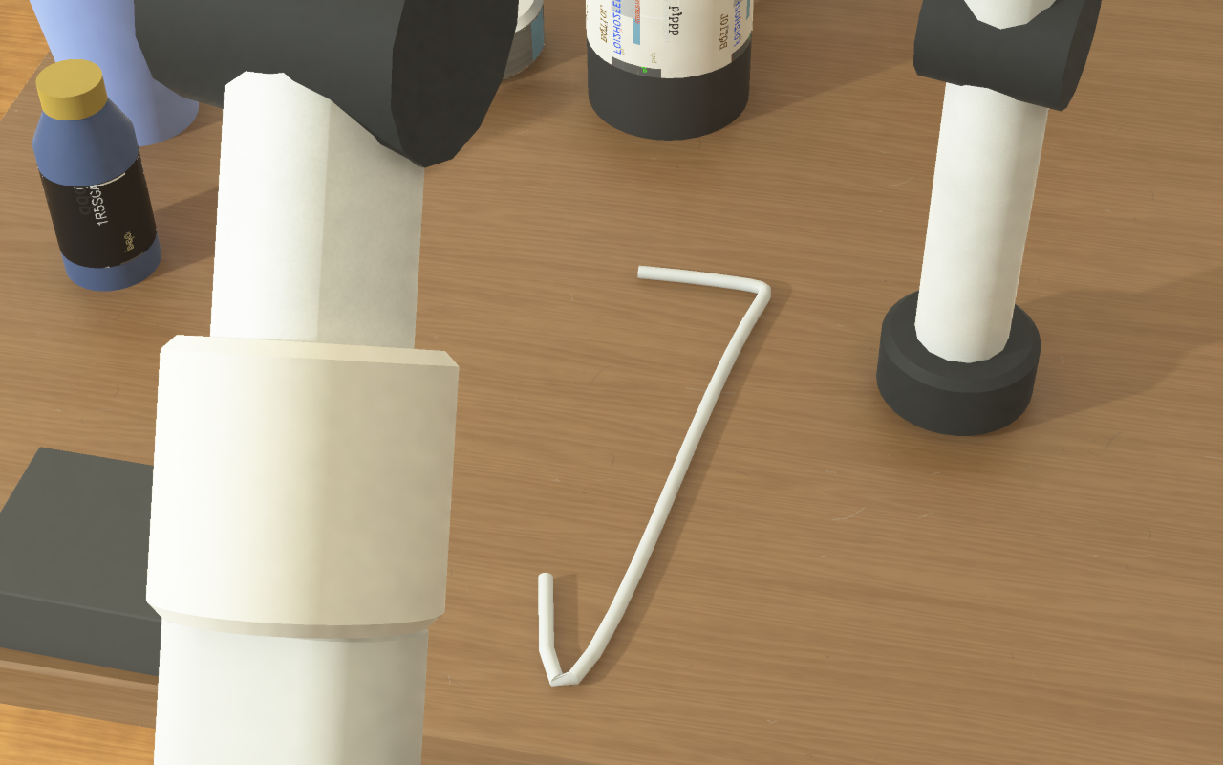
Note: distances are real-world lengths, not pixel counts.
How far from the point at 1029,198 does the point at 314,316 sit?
0.497 m

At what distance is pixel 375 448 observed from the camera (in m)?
0.382

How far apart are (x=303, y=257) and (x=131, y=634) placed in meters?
0.435

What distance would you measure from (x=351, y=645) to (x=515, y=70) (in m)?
0.735

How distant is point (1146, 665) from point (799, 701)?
0.142 meters

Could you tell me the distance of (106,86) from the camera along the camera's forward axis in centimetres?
101.7

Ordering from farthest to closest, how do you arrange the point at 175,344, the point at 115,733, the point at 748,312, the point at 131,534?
the point at 115,733 > the point at 748,312 > the point at 131,534 > the point at 175,344

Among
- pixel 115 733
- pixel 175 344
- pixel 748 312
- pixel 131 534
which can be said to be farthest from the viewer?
pixel 115 733

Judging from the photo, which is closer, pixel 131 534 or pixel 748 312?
pixel 131 534

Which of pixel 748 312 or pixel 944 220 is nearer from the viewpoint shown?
pixel 944 220

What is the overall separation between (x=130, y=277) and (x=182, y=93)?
0.573 metres

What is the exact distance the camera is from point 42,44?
2.773 m

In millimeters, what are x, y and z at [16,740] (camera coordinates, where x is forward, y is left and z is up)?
(1925, 578, -348)

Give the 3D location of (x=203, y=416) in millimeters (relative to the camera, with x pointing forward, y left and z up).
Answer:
(381, 79, -7)

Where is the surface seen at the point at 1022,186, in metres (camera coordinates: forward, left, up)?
(0.812, -0.168, 0.080)

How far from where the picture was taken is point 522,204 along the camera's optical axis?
1013mm

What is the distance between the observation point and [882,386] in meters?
0.901

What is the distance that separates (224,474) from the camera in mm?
378

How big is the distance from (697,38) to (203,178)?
266mm

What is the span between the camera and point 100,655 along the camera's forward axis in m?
0.797

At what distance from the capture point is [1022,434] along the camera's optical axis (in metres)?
0.891

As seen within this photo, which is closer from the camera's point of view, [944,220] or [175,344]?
[175,344]

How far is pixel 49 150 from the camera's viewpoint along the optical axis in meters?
0.916
